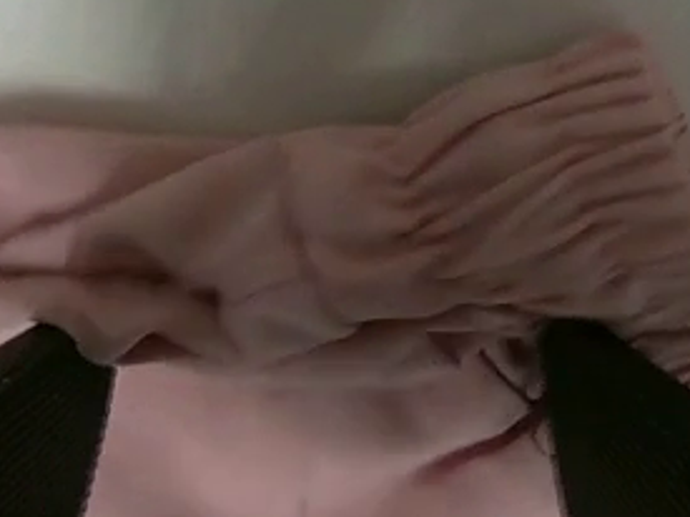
From the camera, how far is the gathered waistband at (643, 194)? Tell me briefly.
I'd estimate 0.119 metres.
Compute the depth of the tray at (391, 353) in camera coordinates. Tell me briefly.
No tray in view, so I can't say.
what is distance of point (578, 31) to the camera
Tell me briefly.
Roughly 0.115 metres from the viewpoint.
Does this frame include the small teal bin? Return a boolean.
False
